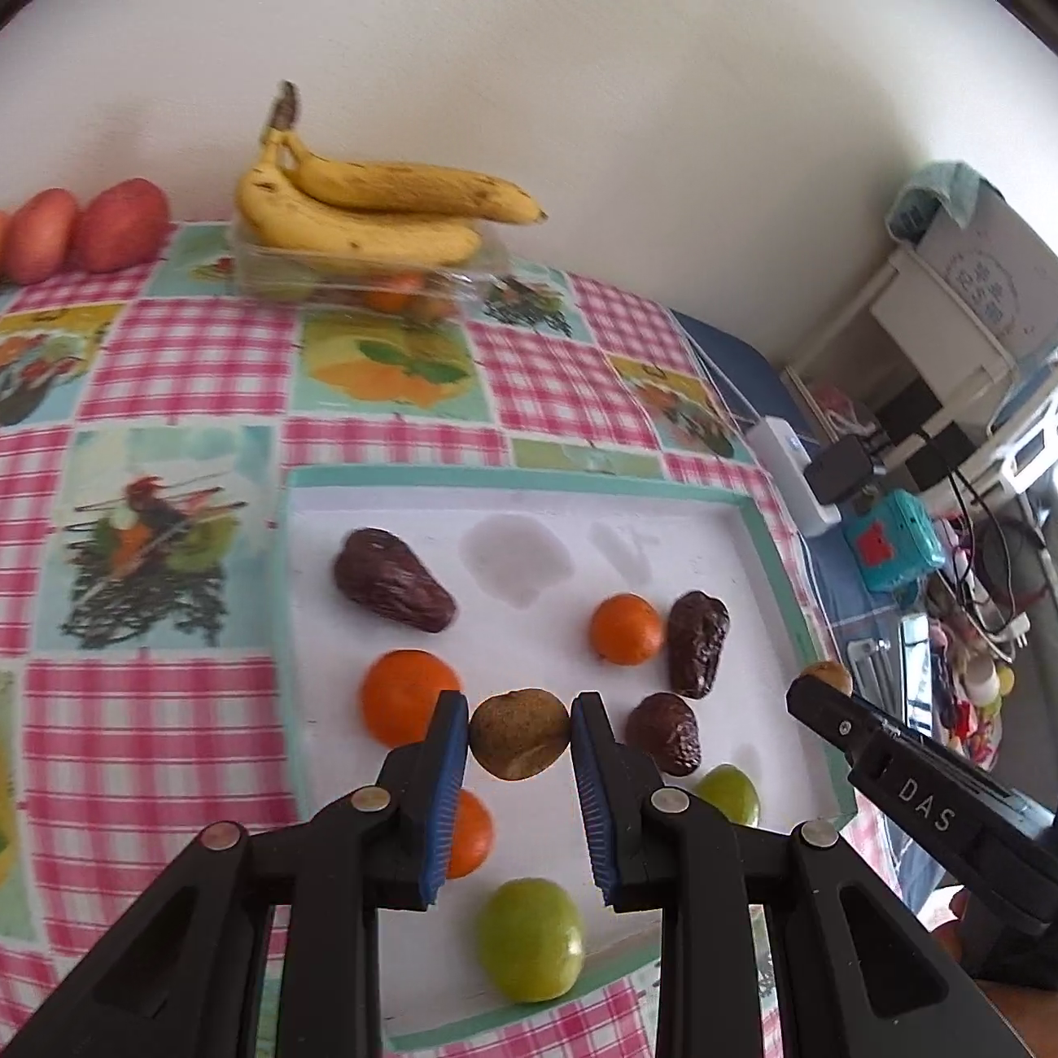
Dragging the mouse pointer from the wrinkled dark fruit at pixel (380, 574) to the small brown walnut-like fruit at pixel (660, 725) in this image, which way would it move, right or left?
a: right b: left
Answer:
a
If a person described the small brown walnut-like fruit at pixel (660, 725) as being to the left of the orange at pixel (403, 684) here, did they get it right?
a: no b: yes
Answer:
a
